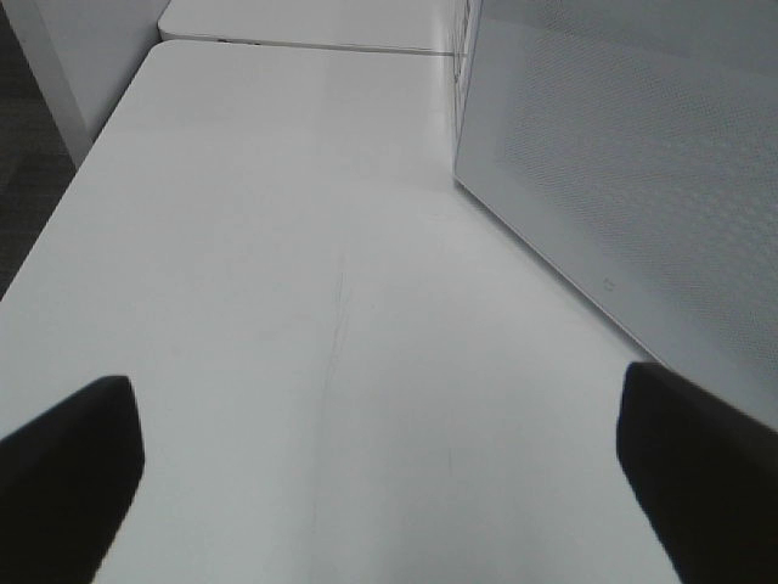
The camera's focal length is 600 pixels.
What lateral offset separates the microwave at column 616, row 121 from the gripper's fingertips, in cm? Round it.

14 cm right, approximately.

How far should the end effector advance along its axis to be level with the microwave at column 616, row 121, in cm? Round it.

27 cm ahead.

